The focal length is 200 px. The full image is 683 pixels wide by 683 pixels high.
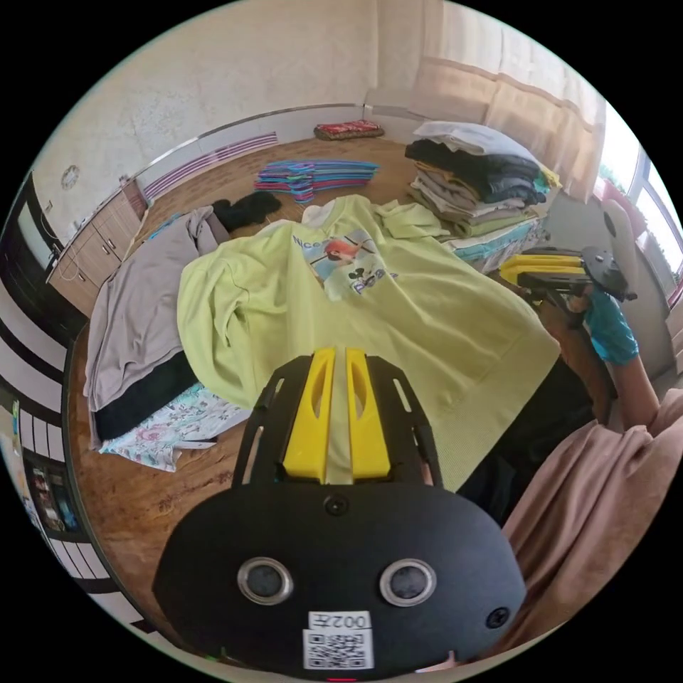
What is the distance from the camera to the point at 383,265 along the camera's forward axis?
1.066ft

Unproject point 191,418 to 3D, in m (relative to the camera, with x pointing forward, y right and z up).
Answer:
(0.375, -0.364, -0.171)

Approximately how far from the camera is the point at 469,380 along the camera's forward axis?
0.712 feet

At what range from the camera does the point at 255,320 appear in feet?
0.97

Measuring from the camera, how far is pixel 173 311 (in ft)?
0.99

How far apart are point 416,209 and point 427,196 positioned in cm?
20.8

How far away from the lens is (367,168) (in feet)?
1.70

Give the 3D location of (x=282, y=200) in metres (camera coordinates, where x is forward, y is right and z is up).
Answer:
(0.562, -0.214, 0.501)

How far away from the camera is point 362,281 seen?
0.32 metres

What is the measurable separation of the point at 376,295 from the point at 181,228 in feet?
2.14

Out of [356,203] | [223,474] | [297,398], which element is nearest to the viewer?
[297,398]

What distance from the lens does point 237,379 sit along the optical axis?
1.059ft

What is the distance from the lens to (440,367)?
23.3 centimetres

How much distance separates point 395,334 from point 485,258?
54.9cm

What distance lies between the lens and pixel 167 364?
285 mm

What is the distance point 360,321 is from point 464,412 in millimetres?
188

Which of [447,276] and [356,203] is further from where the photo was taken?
[356,203]

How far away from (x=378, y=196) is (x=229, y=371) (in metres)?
0.68

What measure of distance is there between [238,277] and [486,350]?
1.336ft

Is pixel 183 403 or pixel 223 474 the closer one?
pixel 183 403

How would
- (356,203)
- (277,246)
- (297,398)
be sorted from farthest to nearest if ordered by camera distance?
(356,203) > (277,246) > (297,398)

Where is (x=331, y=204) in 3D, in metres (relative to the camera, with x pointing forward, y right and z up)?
(0.441, -0.032, 0.365)
